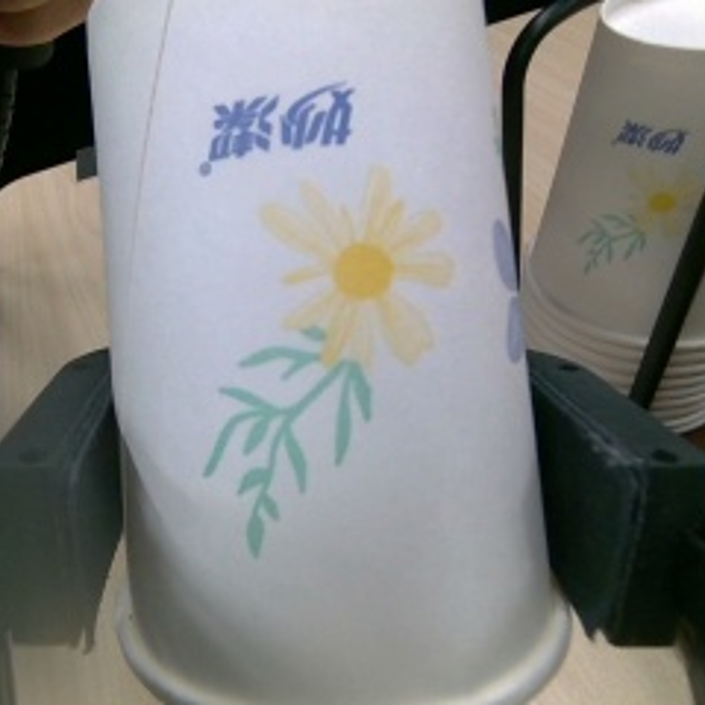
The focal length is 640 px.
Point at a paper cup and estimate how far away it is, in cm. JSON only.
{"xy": [339, 568], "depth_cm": 5.7}
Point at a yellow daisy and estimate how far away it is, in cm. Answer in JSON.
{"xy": [362, 248], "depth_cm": 5.7}
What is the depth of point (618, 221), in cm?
16.7
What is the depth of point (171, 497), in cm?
6.2
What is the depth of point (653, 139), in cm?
15.1
